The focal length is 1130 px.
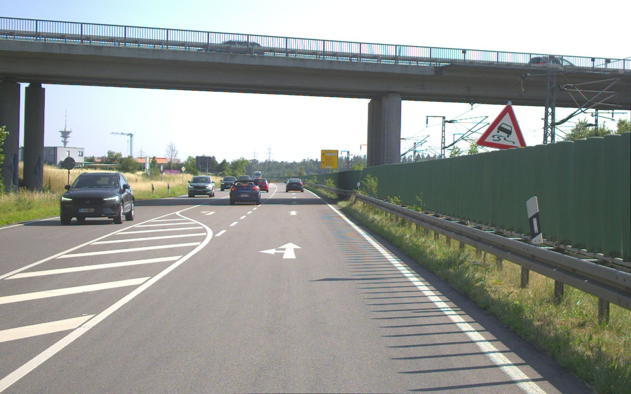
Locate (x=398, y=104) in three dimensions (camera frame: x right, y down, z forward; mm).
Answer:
(5194, -5327, 68365)

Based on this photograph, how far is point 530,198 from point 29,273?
751 centimetres

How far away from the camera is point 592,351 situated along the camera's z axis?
9678mm

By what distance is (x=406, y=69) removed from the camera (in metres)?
66.1

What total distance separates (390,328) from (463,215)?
11.2 metres

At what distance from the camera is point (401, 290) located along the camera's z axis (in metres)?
15.0

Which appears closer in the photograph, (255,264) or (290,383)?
(290,383)

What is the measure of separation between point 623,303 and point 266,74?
5566cm

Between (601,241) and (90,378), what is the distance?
574 centimetres

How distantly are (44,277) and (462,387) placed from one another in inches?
380

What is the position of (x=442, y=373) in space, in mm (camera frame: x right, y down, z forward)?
(1006, 1397, 8791)

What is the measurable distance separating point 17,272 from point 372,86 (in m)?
51.4

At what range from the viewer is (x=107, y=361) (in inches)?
367

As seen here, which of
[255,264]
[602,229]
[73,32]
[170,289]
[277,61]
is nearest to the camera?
[602,229]

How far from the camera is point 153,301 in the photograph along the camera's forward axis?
13475 mm

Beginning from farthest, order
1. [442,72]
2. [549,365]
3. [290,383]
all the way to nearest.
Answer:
[442,72] → [549,365] → [290,383]

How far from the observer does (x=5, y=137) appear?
172 ft

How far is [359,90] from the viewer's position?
7354 cm

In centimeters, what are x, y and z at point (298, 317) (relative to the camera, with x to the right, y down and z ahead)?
(-17, 135, 1229)

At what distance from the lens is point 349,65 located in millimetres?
64583

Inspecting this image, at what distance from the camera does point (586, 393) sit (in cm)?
799

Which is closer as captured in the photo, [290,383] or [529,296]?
[290,383]

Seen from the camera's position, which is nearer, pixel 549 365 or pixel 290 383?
pixel 290 383
